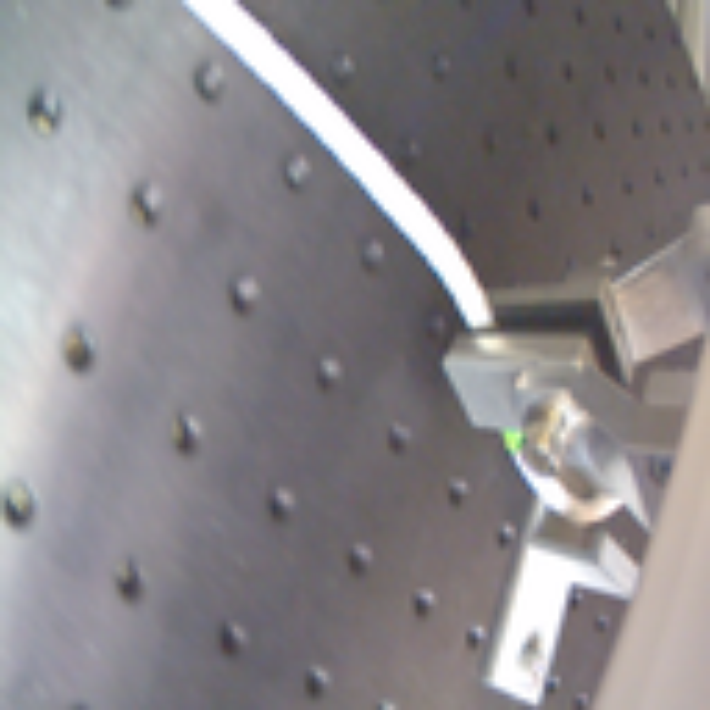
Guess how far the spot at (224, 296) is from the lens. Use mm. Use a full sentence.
The camera sees the spot at (224, 296) at a depth of 115 mm.

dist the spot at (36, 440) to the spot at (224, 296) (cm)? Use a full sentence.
The spot at (36, 440) and the spot at (224, 296) are 4 cm apart.

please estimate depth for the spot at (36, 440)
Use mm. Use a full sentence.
The camera sees the spot at (36, 440) at a depth of 93 mm.

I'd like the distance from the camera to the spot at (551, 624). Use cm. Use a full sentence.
The spot at (551, 624) appears at a camera distance of 18 cm.

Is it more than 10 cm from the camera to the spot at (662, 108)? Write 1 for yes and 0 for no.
1

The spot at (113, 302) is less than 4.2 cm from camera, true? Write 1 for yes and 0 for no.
0

